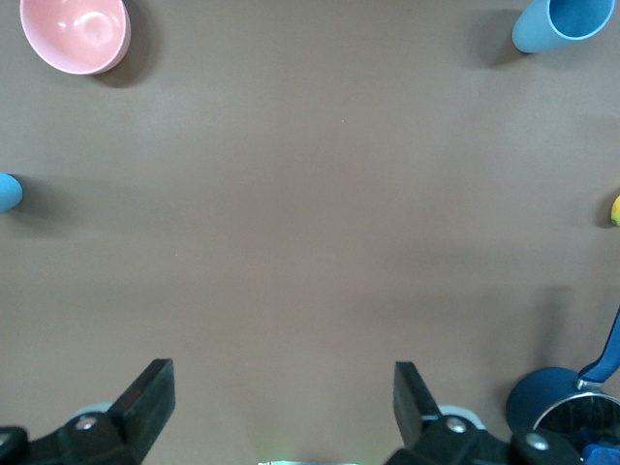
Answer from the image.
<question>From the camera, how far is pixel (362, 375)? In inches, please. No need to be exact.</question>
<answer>26 in</answer>
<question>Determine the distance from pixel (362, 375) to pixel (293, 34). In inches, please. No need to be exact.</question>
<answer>22 in</answer>
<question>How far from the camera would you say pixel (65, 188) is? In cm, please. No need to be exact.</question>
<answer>59 cm</answer>
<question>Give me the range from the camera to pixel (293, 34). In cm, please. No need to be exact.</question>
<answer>54 cm</answer>
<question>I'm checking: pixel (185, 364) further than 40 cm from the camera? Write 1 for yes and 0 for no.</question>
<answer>1</answer>
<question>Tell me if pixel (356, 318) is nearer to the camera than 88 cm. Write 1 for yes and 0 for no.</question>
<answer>1</answer>
